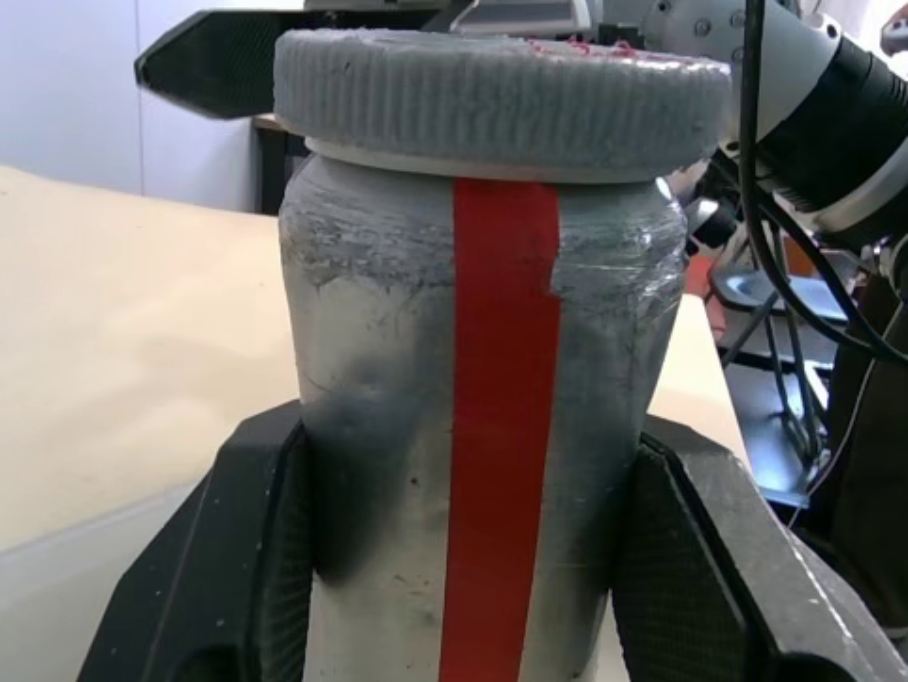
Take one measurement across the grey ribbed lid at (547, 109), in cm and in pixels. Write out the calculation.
Real size ≈ 4.3 cm
Edge pixels: (275, 93), (724, 120)
Apparent size = √((724 - 275)² + (120 - 93)²) = 450 px
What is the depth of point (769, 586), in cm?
6.2
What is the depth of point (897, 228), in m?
0.267
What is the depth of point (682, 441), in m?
0.081
